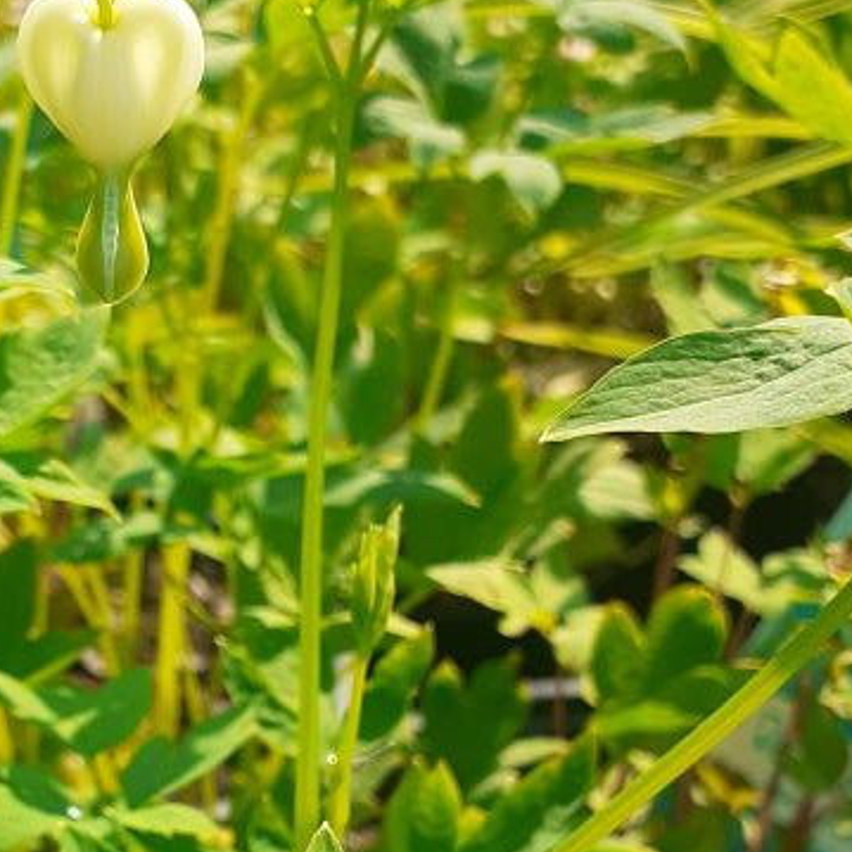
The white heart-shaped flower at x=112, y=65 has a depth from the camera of 16.7 inches.
